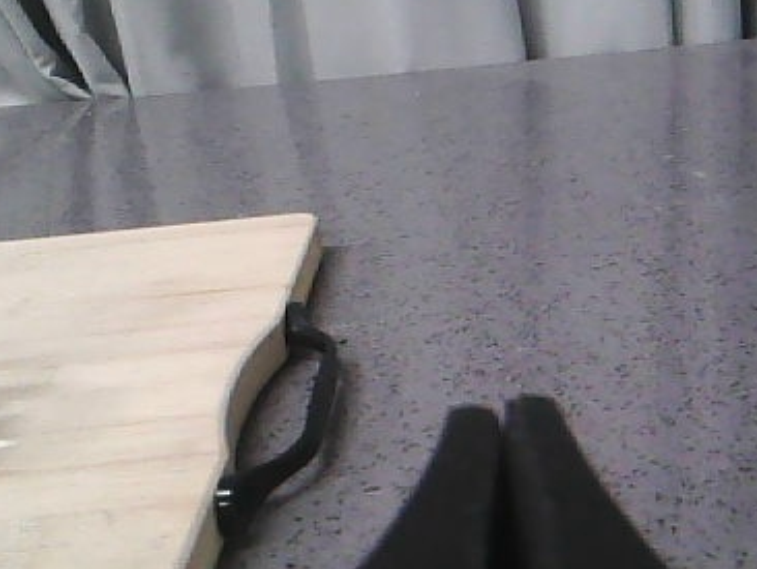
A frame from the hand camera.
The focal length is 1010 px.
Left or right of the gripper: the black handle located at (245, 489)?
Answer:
Left
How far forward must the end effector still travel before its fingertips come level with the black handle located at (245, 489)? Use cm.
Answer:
12.2 cm
